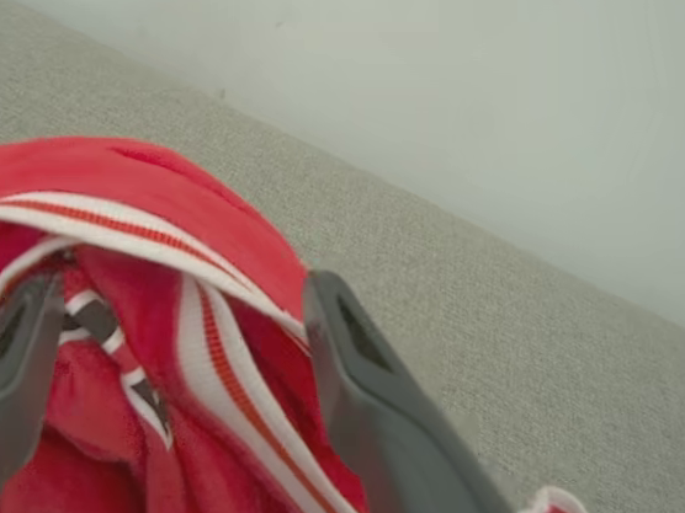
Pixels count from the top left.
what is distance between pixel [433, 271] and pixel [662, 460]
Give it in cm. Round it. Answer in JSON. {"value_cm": 14}
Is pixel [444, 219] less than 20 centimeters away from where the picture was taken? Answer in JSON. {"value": false}
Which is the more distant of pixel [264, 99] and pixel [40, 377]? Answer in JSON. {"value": "pixel [264, 99]"}
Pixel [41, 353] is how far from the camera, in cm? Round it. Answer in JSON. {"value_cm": 9}
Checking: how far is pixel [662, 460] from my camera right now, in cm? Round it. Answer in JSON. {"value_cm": 31}
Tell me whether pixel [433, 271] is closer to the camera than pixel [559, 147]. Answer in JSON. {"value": true}
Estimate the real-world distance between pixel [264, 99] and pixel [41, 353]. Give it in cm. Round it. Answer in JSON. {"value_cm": 48}
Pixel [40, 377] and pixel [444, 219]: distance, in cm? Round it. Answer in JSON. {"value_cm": 33}
